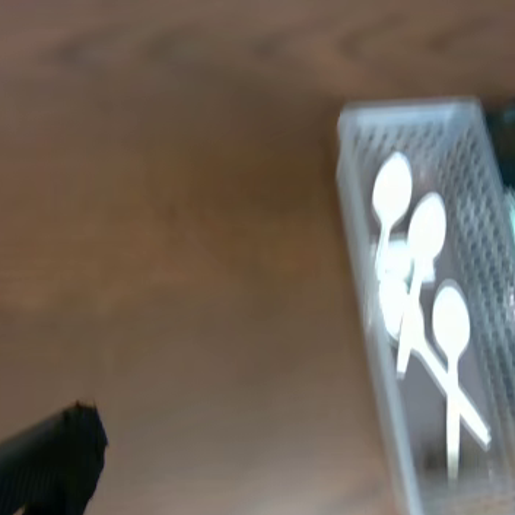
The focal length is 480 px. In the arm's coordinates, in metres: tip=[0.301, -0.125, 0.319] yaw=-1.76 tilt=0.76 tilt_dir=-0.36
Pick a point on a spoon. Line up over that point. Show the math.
Spoon: at (393, 181)
Going straight down, the gripper lands at: (255, 411)
Offset right in the picture ≈ 0.126 m
Offset up in the picture ≈ 0.222 m
Picture right, in the arm's axes = (cos(yaw), sin(yaw)) = (cos(-1.76), sin(-1.76)) = (-0.188, -0.982)
Picture up, in the arm's axes = (-sin(yaw), cos(yaw)) = (0.982, -0.188)
Move = offset right × picture right + offset up × picture up = 0.126 × (-0.188, -0.982) + 0.222 × (0.982, -0.188) = (0.194, -0.165) m
Goal = tip + move = (0.301, -0.125) + (0.194, -0.165) = (0.495, -0.290) m
Length of the move = √(0.194² + (-0.165)²) = 0.255 m
Lined up already (within 0.02 m)? 0.255 ≥ 0.02, so no
